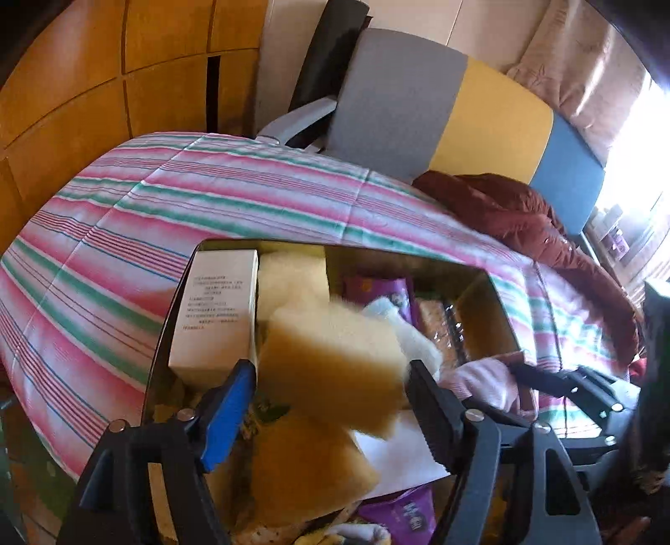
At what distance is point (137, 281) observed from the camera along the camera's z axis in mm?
210

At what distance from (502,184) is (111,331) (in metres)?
0.684

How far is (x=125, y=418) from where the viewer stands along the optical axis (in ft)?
0.453

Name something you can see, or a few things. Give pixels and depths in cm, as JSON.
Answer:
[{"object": "dark red jacket", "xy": [515, 218], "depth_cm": 30.8}, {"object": "yellow sponge", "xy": [330, 369], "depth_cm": 11.4}, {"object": "box", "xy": [484, 323], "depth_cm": 22.4}, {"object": "white carton", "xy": [217, 310], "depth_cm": 15.4}, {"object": "chair", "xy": [402, 104], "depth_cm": 67.3}]

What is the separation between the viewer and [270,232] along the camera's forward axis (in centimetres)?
27.7

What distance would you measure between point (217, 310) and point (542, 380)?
24.0 cm

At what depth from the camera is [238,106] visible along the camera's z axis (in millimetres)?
893

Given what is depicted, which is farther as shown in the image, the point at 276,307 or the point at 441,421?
the point at 276,307

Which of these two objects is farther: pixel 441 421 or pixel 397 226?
pixel 397 226

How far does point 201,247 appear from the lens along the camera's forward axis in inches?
7.42

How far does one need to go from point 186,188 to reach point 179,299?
9.01 inches

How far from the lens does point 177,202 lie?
11.13 inches

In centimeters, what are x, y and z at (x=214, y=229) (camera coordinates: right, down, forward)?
(-13.1, -7.2, 26.6)

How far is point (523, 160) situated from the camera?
2.084 ft

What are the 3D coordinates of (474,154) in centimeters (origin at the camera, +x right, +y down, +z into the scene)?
(50.5, -48.0, 70.1)

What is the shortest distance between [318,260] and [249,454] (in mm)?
158

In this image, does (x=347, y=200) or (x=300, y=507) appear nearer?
(x=300, y=507)

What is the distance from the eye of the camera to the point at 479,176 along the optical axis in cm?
47.5
